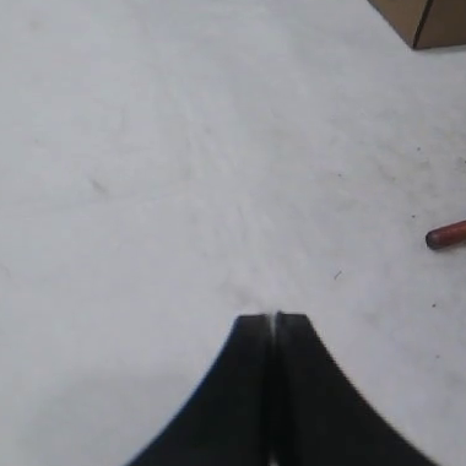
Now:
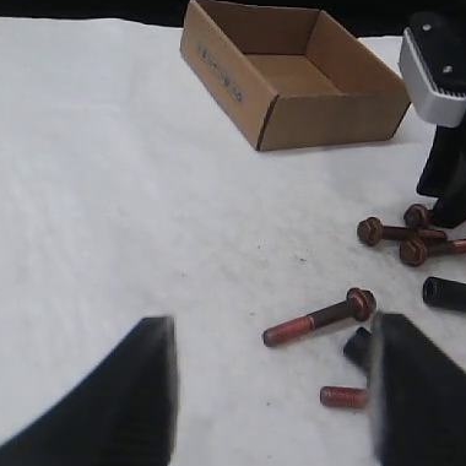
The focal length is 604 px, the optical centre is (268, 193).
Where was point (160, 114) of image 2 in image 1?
[308, 15]
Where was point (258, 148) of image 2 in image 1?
[414, 46]
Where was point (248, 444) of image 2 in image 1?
[415, 343]
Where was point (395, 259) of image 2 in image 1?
out of view
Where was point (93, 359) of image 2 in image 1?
[256, 252]
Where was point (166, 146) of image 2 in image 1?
[316, 47]
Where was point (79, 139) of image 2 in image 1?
[230, 42]
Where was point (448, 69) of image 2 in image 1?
moved
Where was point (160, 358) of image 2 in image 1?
on the gripper
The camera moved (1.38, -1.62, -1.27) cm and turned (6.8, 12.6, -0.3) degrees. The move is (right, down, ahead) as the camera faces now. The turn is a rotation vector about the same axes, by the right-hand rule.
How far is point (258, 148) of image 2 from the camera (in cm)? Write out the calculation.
In image 1: (414, 46)
Lens distortion: small
With the camera's turn undone = (414, 46) rotated by (-6.8, -12.6, 0.3) degrees = (277, 124)
Disparity in y = 124 - 148 = -24 px
Pixels from centre = 124 - 193 = -69 px
Depth = (focal length * move down - pixels from centre * move ahead) / disparity = (604 * (-1.62) - (-69) * (-1.27)) / (-24) = (-978.48 - 87.63) / (-24) = -1066.11 / (-24) = 44.4 cm
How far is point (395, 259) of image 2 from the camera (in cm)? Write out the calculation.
In image 1: out of view, so can't triangulate
Estimated depth ~ 40.2 cm
